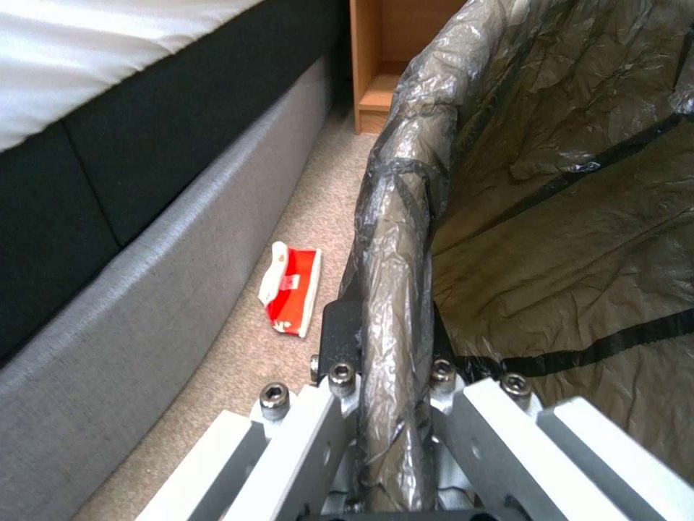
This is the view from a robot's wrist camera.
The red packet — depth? 25.2 in
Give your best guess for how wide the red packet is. 3.9 in
